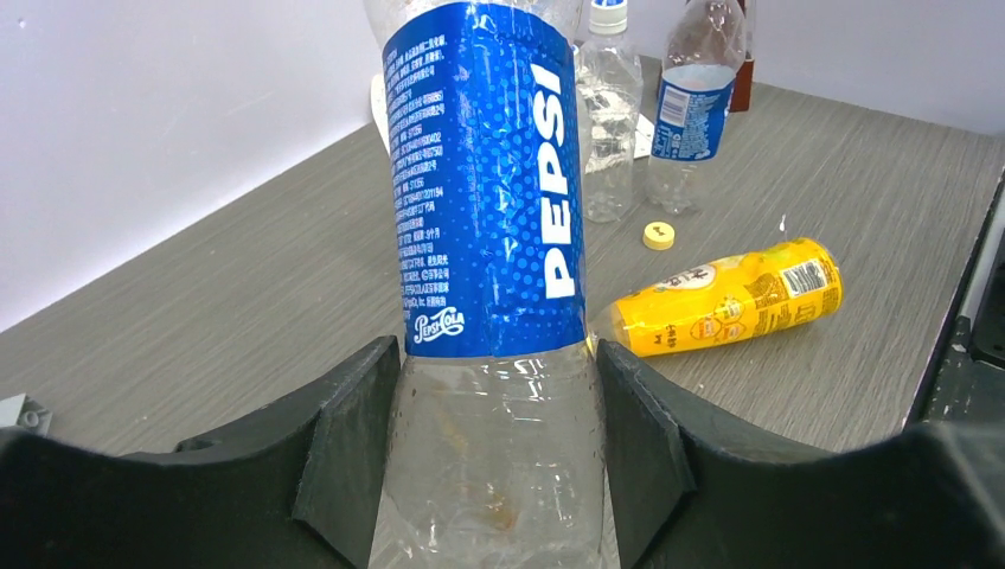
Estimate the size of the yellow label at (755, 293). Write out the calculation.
Physical size ≈ 17.5 cm
Opposite edges: (616, 329), (838, 272)
Apparent size = sqrt((838 - 616)^2 + (329 - 272)^2) = 229 px
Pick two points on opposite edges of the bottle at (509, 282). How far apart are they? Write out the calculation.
Physical size ≈ 4.4 cm
Opposite edges: (402, 286), (583, 280)
Apparent size = sqrt((583 - 402)^2 + (286 - 280)^2) = 181 px
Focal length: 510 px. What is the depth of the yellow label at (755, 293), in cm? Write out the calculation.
Distance = focal length * physical size / apparent size = 510 * 17.5 / 229 = 39.0 cm
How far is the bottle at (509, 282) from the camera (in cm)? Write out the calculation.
Distance = focal length * physical size / apparent size = 510 * 4.4 / 181 = 12.4 cm
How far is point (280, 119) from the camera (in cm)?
66.7
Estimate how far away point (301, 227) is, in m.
0.590
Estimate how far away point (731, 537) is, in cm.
6.0
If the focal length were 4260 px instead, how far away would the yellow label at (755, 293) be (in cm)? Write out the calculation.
Distance = focal length * physical size / apparent size = 4260 * 17.5 / 229 = 325.5 cm
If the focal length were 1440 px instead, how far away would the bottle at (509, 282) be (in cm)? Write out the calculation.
Distance = focal length * physical size / apparent size = 1440 * 4.4 / 181 = 35.0 cm
